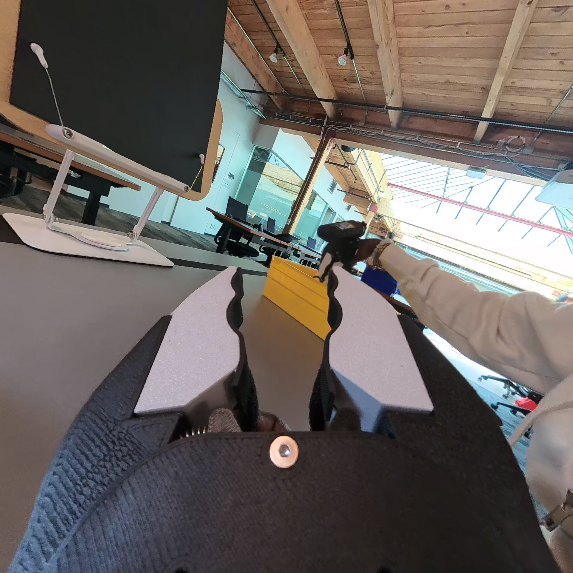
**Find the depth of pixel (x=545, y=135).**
317.5 centimeters.

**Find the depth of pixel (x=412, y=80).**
331.3 centimeters.

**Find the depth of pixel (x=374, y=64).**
333.5 centimeters.

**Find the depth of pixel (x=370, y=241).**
57.1 centimeters.

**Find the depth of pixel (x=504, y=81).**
253.3 centimeters.

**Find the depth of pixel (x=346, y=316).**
9.1 centimeters.

